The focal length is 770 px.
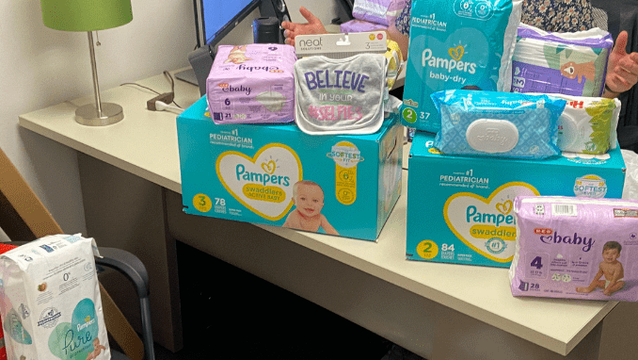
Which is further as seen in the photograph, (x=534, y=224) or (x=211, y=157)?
(x=211, y=157)

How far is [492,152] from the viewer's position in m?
1.48

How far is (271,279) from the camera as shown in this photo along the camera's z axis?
227cm

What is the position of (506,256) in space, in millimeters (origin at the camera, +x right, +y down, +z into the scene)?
(389, 159, 1573)

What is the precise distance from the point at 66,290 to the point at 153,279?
3.07 ft

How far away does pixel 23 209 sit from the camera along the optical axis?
7.07ft

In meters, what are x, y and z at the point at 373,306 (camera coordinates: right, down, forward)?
(0.14, 0.33, 2.01)

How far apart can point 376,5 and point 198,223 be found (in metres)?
1.18

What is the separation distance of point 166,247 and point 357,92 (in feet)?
3.79

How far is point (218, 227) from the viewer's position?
7.62 feet

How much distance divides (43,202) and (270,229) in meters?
1.17

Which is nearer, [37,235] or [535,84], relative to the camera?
[535,84]

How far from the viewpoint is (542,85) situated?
5.26 feet

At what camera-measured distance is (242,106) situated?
1630 millimetres

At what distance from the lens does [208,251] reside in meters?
2.40

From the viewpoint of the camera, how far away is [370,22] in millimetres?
3092

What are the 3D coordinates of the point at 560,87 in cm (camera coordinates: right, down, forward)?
(51, -19, 158)

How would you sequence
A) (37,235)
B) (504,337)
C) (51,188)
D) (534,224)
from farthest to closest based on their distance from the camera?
(51,188), (37,235), (504,337), (534,224)

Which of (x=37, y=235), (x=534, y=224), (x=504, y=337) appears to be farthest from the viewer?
(x=37, y=235)

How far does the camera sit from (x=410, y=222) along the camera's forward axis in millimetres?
1578

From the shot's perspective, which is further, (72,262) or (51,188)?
(51,188)

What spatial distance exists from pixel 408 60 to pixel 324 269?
0.70 m

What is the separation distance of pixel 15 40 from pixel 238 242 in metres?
0.92
